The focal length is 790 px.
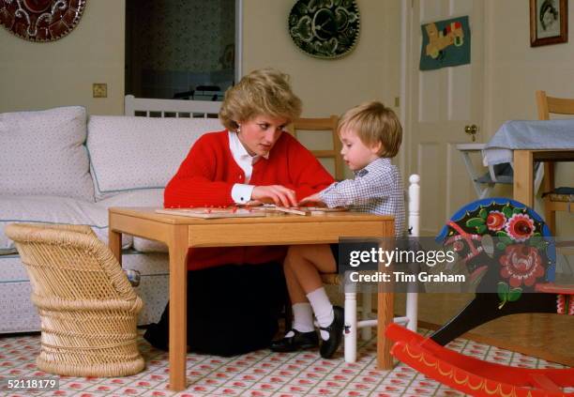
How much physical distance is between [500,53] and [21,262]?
3691mm

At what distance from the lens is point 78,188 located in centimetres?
331

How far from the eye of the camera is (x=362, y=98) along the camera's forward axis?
250 inches

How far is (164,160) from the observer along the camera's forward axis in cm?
341

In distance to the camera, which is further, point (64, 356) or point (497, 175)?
point (497, 175)

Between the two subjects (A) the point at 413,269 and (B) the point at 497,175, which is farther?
(B) the point at 497,175

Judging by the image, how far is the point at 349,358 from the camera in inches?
93.8

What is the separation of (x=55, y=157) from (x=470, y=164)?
2.75m

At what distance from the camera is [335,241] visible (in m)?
2.15

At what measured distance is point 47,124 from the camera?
335cm

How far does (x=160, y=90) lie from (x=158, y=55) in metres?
0.36

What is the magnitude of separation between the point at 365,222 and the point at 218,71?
619 cm

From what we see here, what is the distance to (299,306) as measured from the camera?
2.47 m

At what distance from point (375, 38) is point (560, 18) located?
183cm

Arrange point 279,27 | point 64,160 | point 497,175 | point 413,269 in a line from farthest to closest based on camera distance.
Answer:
point 279,27, point 497,175, point 64,160, point 413,269

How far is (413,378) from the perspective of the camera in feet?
7.22

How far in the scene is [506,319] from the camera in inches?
125

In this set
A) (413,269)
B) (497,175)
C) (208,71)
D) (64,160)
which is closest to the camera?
(413,269)

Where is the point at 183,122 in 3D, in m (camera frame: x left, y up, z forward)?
(0.47, 0.35, 3.59)

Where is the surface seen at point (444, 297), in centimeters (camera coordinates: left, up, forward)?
(-75, -48, 377)

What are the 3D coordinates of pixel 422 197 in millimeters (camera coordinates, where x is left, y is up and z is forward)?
(-1023, 7, 5926)

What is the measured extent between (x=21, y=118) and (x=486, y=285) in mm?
2143

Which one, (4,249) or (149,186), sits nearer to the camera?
(4,249)
